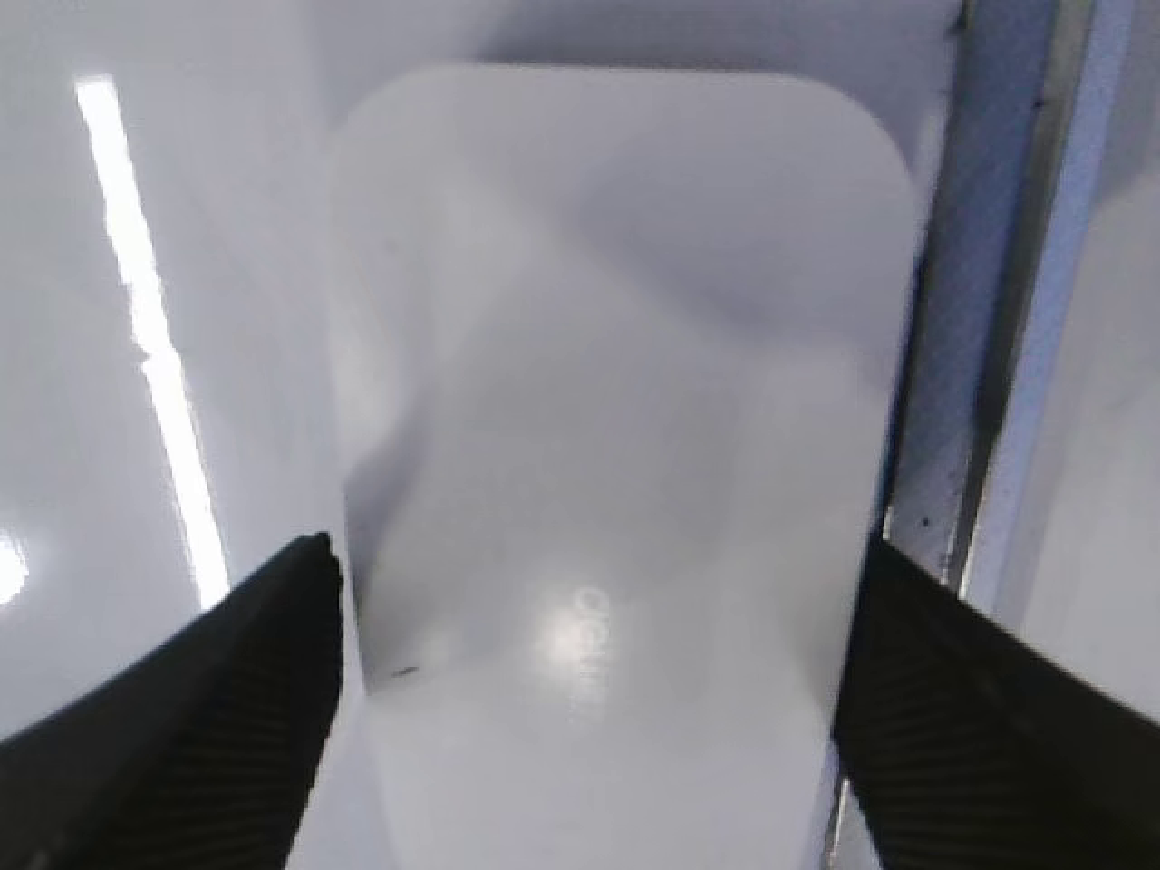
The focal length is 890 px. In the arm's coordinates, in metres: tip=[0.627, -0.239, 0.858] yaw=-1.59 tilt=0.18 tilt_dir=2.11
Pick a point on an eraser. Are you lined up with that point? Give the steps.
Eraser: pixel (617, 415)
Spot straight below the gripper: (575, 588)
Error right in the image ≈ 0.005 m
Error up in the image ≈ 0.033 m
Image right, in the arm's axes = (cos(yaw), sin(yaw)) = (cos(-1.59), sin(-1.59)) = (-0.019, -1.000)
Image up, in the arm's axes = (-sin(yaw), cos(yaw)) = (1.000, -0.019)
Move = error right × image right + error up × image up = 0.005 × (-0.019, -1.000) + 0.033 × (1.000, -0.019) = (0.033, -0.006) m
New position = tip + move = (0.627, -0.239) + (0.033, -0.006) = (0.660, -0.245) m
Distance to move = √(0.033² + (-0.006)²) = 0.034 m
Lined up (within 0.02 m)? 0.034 ≥ 0.02, so no
